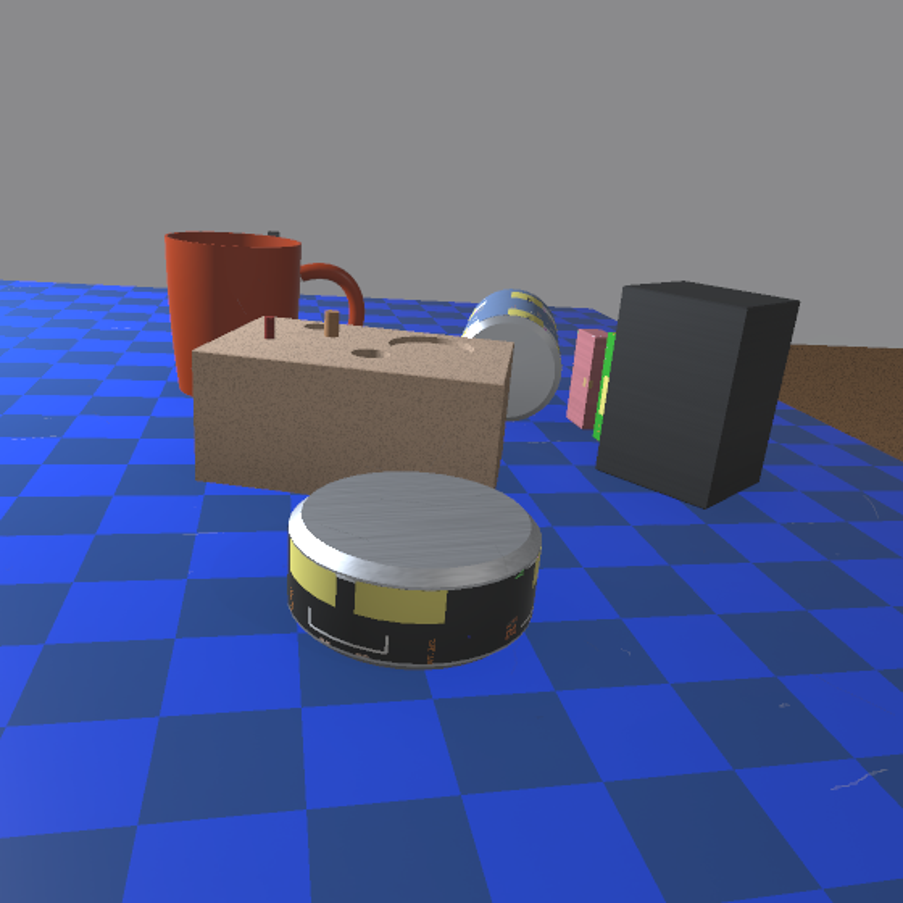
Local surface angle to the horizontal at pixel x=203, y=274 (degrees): 89
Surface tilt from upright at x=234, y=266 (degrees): 1
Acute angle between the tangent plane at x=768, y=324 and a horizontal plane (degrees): 90
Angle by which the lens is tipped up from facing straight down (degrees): 70
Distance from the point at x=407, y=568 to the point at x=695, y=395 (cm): 20.2
